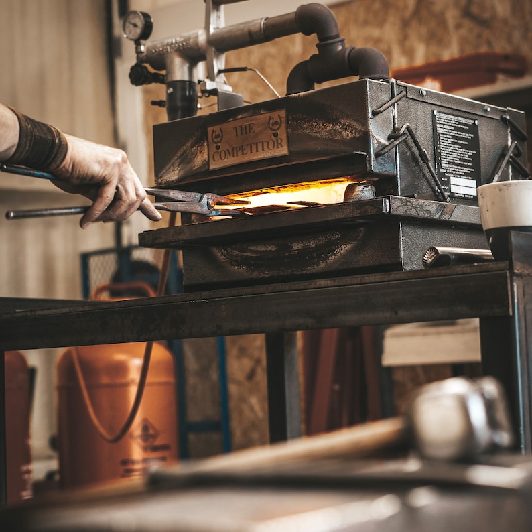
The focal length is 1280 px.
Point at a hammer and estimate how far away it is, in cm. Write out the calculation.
Location: (423, 427)
Endpoints: (157, 476), (506, 411)
Size in the image = sqrt((506 - 157)**2 + (476 - 411)**2) = 355 px
Actual size ~ 33.1 cm
Depth = focal length * actual size / size in the image = 1280 * 33.1 / 355 = 119.3 cm
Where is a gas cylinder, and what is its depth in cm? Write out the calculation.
Location: (17, 426)
Endpoints: (16, 351), (20, 500)
Size in the image = sqrt((20 - 16)**2 + (500 - 351)**2) = 149 px
Actual size ~ 40.6 cm
Depth = focal length * actual size / size in the image = 1280 * 40.6 / 149 = 348.8 cm
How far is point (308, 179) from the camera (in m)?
1.982
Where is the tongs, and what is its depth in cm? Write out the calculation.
Location: (196, 202)
Endpoints: (147, 193), (248, 204)
Size in the image = sqrt((248 - 147)**2 + (204 - 193)**2) = 102 px
Actual size ~ 15.8 cm
Depth = focal length * actual size / size in the image = 1280 * 15.8 / 102 = 198.3 cm
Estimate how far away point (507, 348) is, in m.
1.656
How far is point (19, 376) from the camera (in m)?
3.548
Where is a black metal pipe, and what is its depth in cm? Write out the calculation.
Location: (331, 53)
Endpoints: (295, 20), (388, 78)
Size in the image = sqrt((388 - 295)**2 + (78 - 20)**2) = 110 px
Actual size ~ 18.2 cm
Depth = focal length * actual size / size in the image = 1280 * 18.2 / 110 = 211.8 cm
